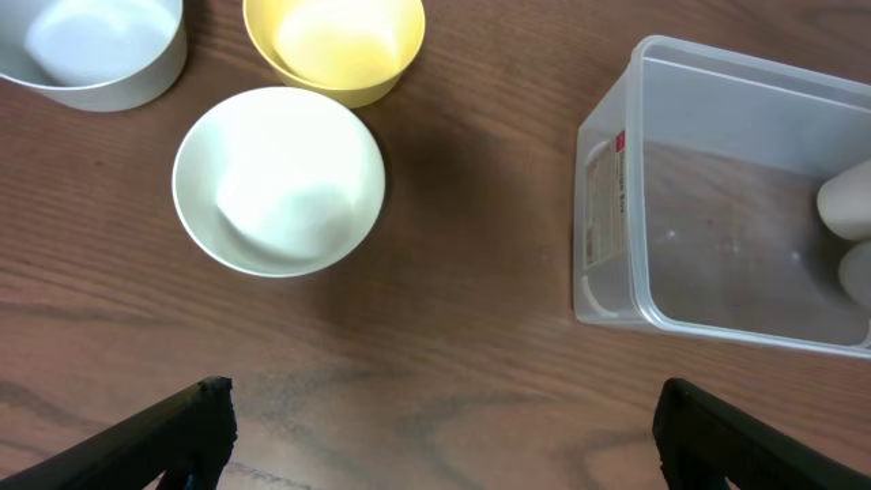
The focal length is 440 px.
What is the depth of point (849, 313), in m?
0.38
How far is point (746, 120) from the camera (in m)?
0.33
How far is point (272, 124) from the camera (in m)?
0.28
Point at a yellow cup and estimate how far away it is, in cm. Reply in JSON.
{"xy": [336, 45], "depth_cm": 33.9}
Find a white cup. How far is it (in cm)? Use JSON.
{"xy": [845, 192], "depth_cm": 35.4}
